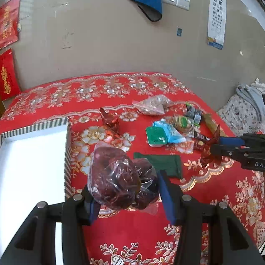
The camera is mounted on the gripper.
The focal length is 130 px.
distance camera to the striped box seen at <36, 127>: 24.0 cm
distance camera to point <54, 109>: 34.3 cm
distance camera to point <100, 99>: 39.4 cm
